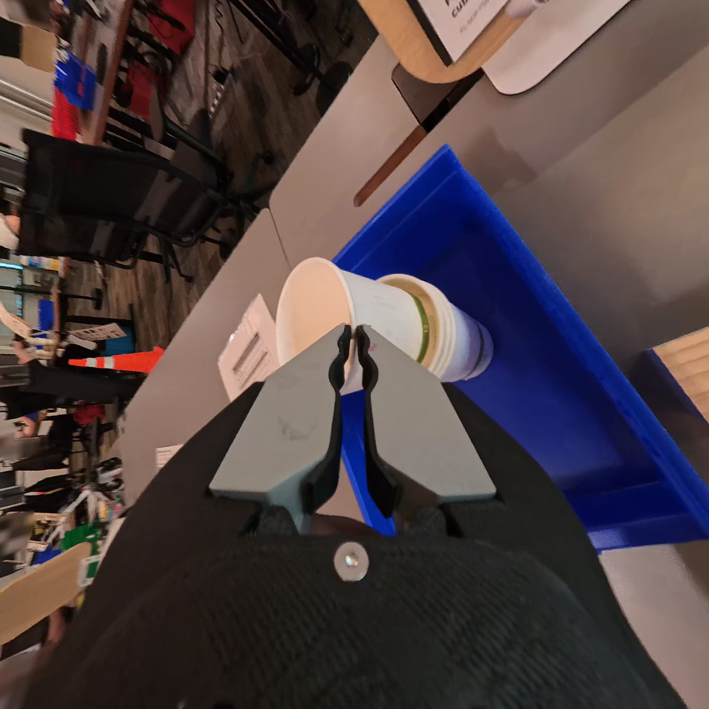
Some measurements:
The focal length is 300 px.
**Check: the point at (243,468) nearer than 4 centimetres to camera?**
no

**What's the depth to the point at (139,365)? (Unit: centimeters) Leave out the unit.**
283.5

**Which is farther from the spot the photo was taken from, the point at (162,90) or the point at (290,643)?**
point at (162,90)

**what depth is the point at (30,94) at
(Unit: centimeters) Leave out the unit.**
469.7

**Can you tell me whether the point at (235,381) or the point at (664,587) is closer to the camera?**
point at (664,587)

